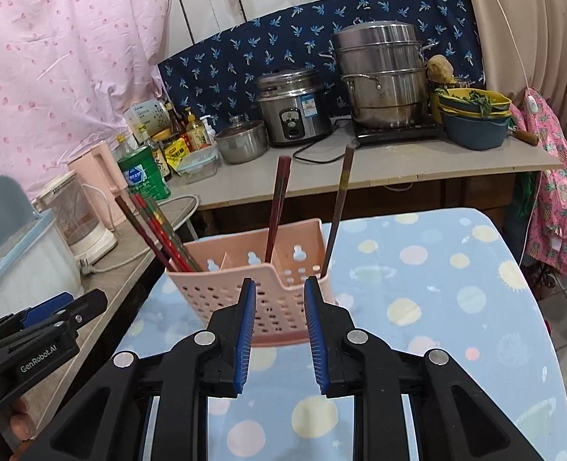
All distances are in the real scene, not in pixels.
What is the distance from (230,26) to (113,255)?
3.595 feet

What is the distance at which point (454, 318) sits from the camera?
0.286m

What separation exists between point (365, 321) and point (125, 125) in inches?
45.43

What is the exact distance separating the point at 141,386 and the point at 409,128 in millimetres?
828

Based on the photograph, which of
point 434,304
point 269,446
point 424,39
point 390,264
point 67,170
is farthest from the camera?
point 424,39

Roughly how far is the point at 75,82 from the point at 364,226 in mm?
1013

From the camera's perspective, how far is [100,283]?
0.465 meters

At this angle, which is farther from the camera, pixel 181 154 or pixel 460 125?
pixel 181 154

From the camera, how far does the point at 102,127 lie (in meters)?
0.771

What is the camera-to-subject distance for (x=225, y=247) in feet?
1.090

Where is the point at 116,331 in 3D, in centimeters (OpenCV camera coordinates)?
(-33.7, 20.9, 44.1)

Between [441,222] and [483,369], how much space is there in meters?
0.296

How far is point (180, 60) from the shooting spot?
99.7 centimetres

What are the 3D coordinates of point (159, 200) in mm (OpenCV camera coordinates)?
(-374, -88, 750)

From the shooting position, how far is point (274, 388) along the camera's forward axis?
288 millimetres

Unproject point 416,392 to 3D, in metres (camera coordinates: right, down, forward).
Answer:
(0.039, 0.048, 0.062)

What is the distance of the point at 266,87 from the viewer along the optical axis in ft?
2.651

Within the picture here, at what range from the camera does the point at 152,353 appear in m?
0.370

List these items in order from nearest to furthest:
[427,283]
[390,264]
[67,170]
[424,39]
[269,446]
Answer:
[269,446], [427,283], [390,264], [67,170], [424,39]

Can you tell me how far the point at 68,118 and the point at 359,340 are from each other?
3.200 ft

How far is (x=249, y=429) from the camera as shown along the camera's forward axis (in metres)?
0.247

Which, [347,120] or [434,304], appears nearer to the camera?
[434,304]

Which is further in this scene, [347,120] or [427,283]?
[347,120]
